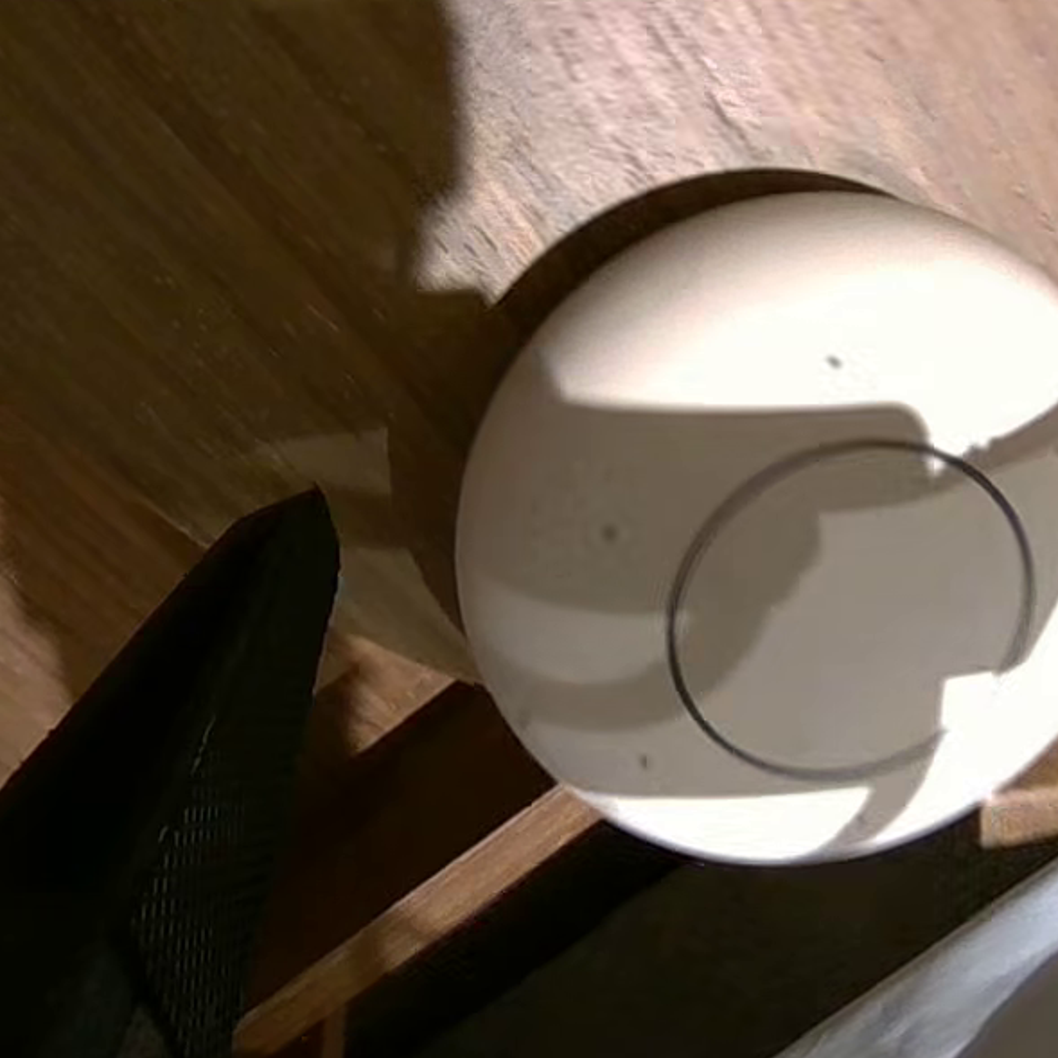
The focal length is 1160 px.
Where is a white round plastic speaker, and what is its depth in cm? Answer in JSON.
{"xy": [802, 527], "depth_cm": 16.8}
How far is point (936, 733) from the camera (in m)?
0.180
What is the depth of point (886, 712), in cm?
17.8
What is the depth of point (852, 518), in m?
0.169
